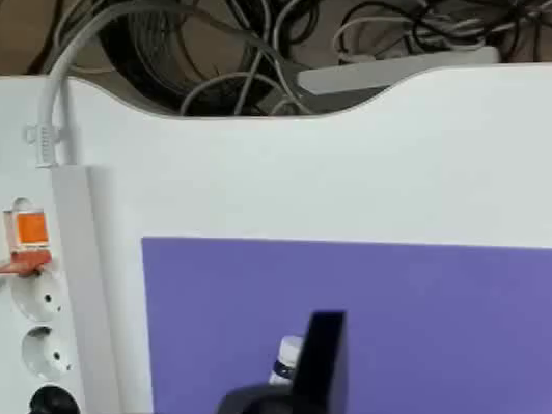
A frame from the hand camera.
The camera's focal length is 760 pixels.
the black plug at x=55, y=413/the purple mat at x=472, y=318 farther from lens: the black plug
depth order the spot at x=36, y=180 vs the spot at x=5, y=72 - farther: the spot at x=5, y=72
measured depth of the spot at x=53, y=397: 56 cm
